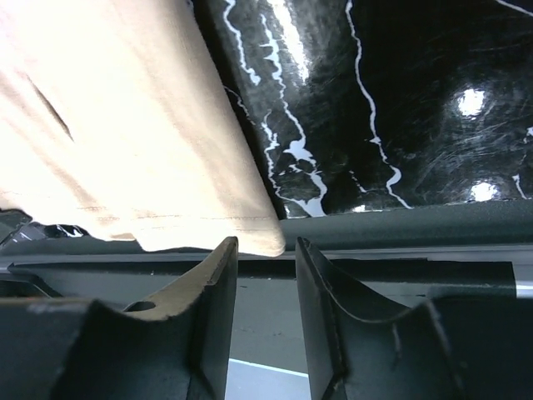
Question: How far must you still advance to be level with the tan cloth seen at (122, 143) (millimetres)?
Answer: Roughly 44 mm

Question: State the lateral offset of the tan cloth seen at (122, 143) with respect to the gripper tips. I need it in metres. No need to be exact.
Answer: 0.07 m left

